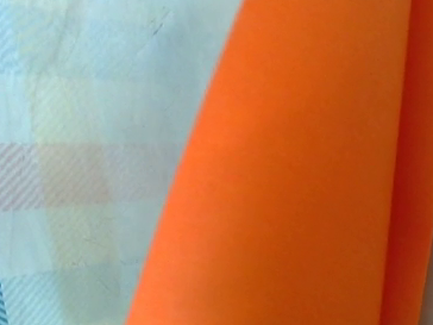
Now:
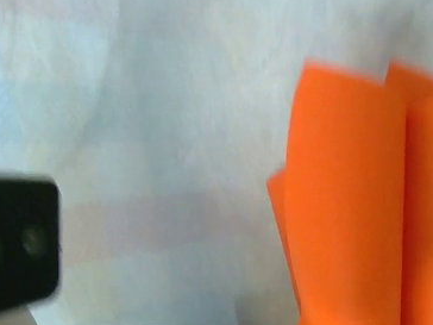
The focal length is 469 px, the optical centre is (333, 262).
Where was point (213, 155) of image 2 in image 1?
[192, 13]
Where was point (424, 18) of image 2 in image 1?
out of view
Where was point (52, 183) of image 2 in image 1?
moved
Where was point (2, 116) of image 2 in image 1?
out of view
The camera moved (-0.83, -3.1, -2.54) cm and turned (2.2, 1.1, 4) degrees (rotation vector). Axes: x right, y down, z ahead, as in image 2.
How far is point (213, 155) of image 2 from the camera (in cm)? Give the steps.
Match in image 1: (192, 13)
Lens distortion: small
Without the rotation = (192, 13) rotated by (-2.2, -1.1, -4) degrees = (169, 45)
Disparity in y = 45 - 155 = -110 px
Pixels from centre = 45 - 262 = -217 px
Depth = (focal length * move down - pixels from centre * move ahead) / disparity = (469 * (-3.1) - (-217) * (-2.54)) / (-110) = (-1453.9 - 551.18) / (-110) = -2005.08 / (-110) = 18.2 cm
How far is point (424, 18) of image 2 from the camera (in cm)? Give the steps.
Match in image 1: out of view, so can't triangulate
Depth: about 10.7 cm
